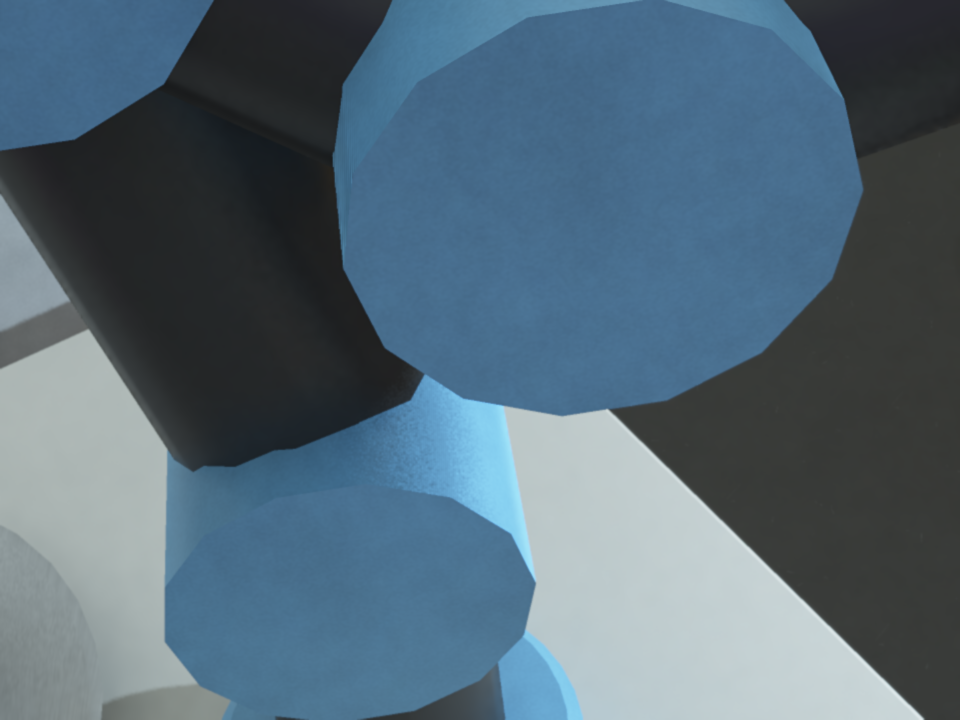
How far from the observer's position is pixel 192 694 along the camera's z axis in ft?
1.622

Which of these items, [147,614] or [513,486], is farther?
[147,614]

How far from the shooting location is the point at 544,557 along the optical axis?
521mm

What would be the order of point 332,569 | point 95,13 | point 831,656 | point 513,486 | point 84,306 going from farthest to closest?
point 831,656 > point 513,486 > point 332,569 > point 84,306 > point 95,13

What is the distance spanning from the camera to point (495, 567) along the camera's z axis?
33.1 cm

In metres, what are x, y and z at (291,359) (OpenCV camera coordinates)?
(-0.034, 0.000, 0.305)

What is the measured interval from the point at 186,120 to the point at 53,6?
3.8 cm

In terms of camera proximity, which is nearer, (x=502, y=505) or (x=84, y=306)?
(x=84, y=306)

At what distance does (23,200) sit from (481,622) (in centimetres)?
12.8

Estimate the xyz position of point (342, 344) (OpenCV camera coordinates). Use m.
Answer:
(-0.026, -0.003, 0.311)

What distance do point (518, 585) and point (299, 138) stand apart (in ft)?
0.387

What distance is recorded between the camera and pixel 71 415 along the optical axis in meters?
0.585

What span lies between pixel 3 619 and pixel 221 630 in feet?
0.636

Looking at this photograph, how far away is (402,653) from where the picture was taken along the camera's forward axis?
346 mm

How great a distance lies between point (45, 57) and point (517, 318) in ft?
0.257

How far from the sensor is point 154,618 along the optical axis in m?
0.516

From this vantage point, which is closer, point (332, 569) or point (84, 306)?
point (84, 306)

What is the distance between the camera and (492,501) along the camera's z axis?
0.327 m

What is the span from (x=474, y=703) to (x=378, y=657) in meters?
0.061

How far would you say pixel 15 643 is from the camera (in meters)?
0.497

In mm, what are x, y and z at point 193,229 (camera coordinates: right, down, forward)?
(-48, -22, 281)

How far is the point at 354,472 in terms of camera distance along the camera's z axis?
312 mm

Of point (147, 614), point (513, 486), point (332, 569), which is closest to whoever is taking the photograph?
point (332, 569)
